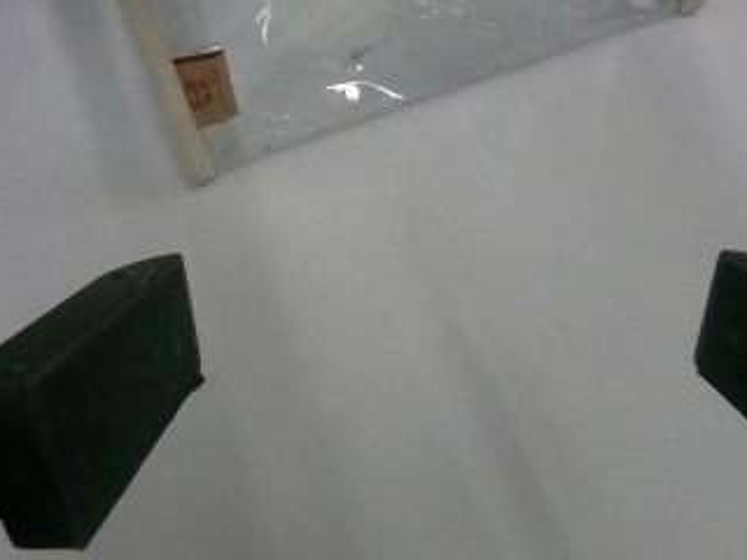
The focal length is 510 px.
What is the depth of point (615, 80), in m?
0.232
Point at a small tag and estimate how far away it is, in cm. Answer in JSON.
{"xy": [201, 68], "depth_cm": 17.3}
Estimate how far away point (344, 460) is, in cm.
18.2
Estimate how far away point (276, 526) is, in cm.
17.5
